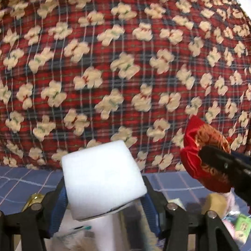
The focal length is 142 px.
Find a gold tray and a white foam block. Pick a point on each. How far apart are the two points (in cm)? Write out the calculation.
Gold tray: pixel (34, 198), depth ≈ 26.5 cm
White foam block: pixel (101, 176), depth ≈ 10.0 cm
Difference in the image plane ≈ 17.8 cm
Depth difference = 26.5 - 10.0 = 16.5 cm
Total distance = sqrt(difference in the image plane^2 + depth difference^2) = sqrt(17.8^2 + 16.5^2) = 24.3 cm
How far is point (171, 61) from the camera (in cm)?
32.2
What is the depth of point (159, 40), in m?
0.30
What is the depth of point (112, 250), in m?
0.19
